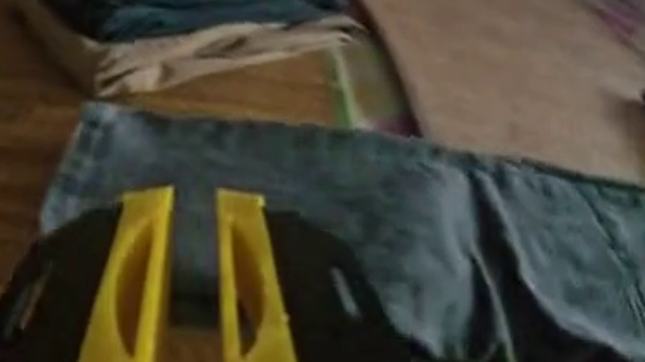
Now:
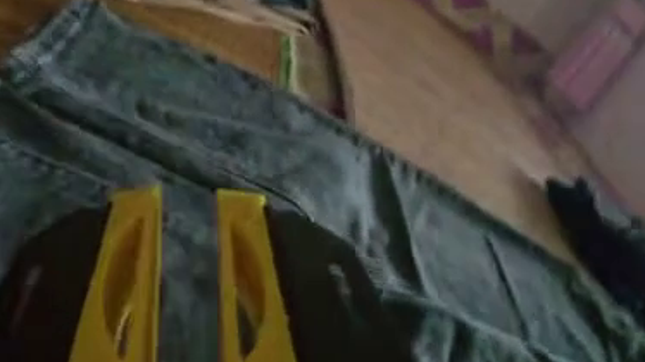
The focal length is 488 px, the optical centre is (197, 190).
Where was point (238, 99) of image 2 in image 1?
[297, 160]
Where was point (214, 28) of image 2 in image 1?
[248, 86]
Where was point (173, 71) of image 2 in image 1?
[218, 169]
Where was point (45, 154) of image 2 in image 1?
hidden
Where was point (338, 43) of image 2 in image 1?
[388, 34]
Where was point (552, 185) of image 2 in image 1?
out of view
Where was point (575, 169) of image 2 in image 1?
out of view
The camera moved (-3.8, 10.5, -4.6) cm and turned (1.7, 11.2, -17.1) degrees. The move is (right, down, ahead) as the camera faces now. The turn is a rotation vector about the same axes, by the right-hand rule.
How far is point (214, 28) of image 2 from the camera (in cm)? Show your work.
Same point in image 1: (248, 86)
Lens distortion: small
Corrected for the turn = (248, 86) rotated by (-1.7, -11.2, 17.1) degrees = (180, 107)
Shift in y = 107 - 28 = 79 px
Pixels from centre = 107 - 190 = -83 px
Depth = (focal length · move down - pixels from centre · move ahead) / shift = (488 · 10.5 - (-83) · (-4.6)) / 79 = (5124 - 381.8) / 79 = 4742.2 / 79 = 60.0 cm
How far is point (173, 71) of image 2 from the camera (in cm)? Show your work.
Same point in image 1: (218, 169)
Lens distortion: small
Corrected for the turn = (218, 169) rotated by (-1.7, -11.2, 17.1) degrees = (127, 176)
Shift in y = 176 - 71 = 105 px
Pixels from centre = 176 - 190 = -14 px
Depth = (focal length · move down - pixels from centre · move ahead) / shift = (488 · 10.5 - (-14) · (-4.6)) / 105 = (5124 - 64.4) / 105 = 5059.6 / 105 = 48.2 cm
